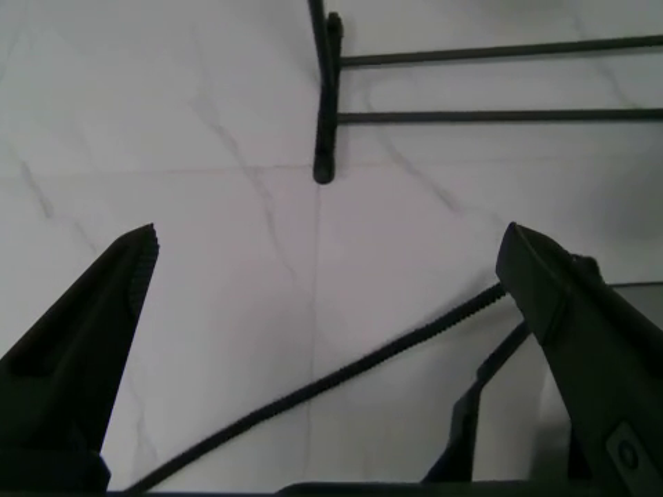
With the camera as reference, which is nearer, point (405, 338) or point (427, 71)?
point (405, 338)

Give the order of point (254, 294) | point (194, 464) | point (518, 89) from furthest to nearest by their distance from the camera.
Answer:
point (518, 89), point (254, 294), point (194, 464)

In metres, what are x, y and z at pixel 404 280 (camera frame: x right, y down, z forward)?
(0.122, 0.056, 0.784)

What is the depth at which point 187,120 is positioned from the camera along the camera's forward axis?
3.080ft

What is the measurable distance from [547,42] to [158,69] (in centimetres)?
83.8

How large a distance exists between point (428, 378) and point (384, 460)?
0.142 meters

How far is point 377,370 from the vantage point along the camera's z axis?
2.402ft

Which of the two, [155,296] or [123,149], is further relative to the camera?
[123,149]

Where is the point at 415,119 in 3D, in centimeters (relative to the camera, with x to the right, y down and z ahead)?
(16.1, -25.3, 89.7)

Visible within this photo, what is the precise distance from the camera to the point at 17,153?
93.7cm

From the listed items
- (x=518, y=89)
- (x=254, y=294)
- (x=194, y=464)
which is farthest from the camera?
(x=518, y=89)

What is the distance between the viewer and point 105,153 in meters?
0.921

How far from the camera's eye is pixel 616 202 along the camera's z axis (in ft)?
2.669

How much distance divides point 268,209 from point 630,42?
0.772m

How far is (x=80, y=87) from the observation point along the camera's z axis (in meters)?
0.996

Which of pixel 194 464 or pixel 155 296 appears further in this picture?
pixel 155 296

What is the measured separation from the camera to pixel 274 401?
0.722 metres

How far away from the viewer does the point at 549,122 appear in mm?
880

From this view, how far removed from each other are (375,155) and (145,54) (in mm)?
605

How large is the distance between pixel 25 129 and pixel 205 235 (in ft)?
1.757

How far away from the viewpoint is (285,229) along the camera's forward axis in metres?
0.832

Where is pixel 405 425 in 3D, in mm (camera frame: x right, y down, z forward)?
(112, 274, 701)

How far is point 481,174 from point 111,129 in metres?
0.773
